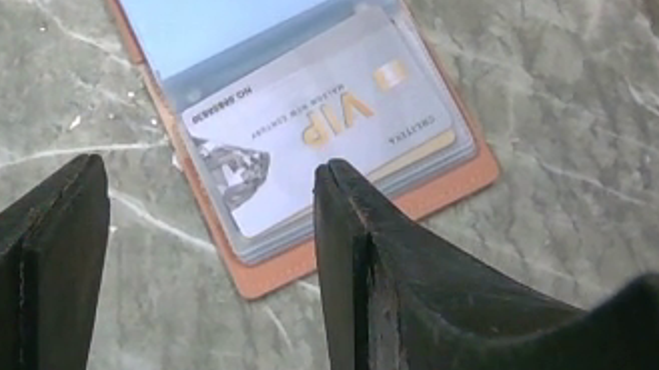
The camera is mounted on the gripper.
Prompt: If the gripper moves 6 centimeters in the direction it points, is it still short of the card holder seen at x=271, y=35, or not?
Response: yes

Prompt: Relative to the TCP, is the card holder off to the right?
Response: yes

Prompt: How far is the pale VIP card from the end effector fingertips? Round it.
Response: Close to 15 centimeters.

